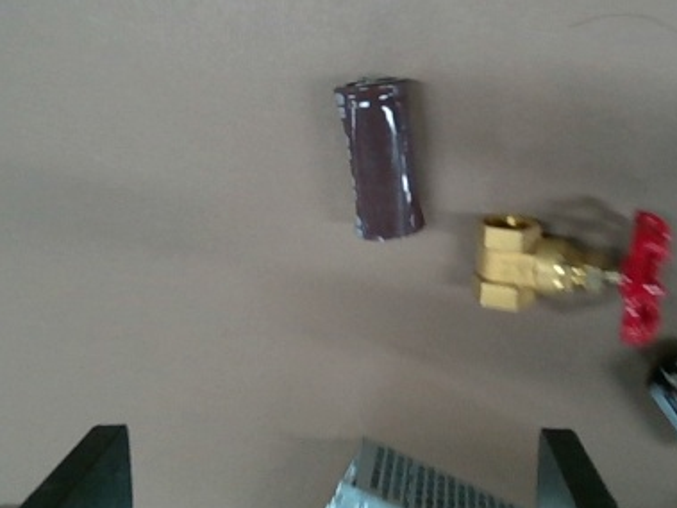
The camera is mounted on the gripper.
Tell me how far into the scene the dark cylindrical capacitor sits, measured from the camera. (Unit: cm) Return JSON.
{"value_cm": 27.2}
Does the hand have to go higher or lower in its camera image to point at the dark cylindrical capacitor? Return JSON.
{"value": "up"}
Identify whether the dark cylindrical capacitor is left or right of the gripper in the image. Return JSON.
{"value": "right"}
